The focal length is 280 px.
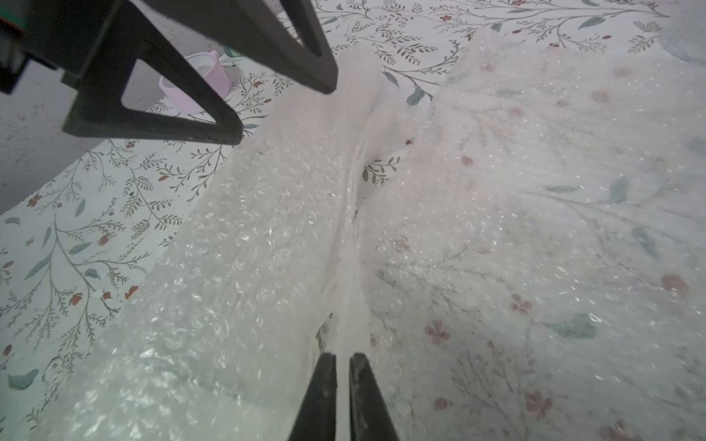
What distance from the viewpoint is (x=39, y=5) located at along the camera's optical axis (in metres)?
0.07

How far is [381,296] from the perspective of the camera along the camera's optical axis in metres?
0.20

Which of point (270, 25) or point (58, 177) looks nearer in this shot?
point (270, 25)

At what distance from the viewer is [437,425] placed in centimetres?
15.7

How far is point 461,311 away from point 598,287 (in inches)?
3.32

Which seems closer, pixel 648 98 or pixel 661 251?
pixel 661 251

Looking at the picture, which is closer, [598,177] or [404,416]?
[404,416]

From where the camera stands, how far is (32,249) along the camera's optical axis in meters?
0.28

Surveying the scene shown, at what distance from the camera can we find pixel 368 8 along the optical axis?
0.44 m

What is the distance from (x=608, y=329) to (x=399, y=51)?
0.34 metres

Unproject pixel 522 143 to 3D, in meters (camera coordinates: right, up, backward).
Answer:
(0.149, 0.064, -0.249)

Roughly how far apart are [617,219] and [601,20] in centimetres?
26.5

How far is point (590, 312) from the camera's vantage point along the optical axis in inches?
6.86

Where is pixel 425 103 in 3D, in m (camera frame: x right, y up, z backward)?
(0.077, 0.118, -0.298)

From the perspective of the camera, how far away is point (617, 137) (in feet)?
0.78

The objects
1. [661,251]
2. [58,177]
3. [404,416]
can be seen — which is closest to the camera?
[404,416]

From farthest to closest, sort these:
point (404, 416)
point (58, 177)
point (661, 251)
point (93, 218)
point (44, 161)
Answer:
1. point (44, 161)
2. point (58, 177)
3. point (93, 218)
4. point (661, 251)
5. point (404, 416)

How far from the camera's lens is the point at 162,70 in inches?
5.22

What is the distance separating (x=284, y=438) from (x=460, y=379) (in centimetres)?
10.2

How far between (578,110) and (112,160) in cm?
52.0

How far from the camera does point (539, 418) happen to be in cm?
15.3

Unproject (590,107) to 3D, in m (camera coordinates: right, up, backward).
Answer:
(0.215, 0.096, -0.258)
